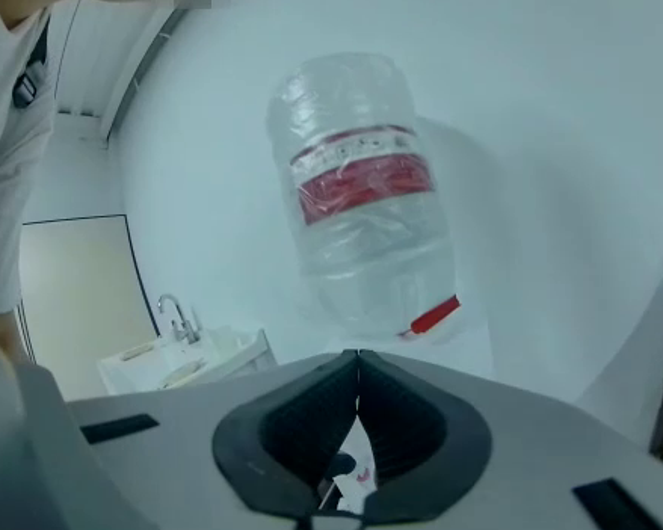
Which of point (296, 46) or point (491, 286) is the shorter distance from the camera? point (491, 286)
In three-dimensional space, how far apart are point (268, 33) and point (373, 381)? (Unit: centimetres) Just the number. 100
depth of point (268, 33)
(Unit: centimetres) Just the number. 56
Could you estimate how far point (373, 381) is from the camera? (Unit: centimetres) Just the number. 10
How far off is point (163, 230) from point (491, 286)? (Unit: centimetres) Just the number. 146
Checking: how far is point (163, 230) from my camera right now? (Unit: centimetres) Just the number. 112
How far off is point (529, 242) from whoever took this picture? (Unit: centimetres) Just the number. 35
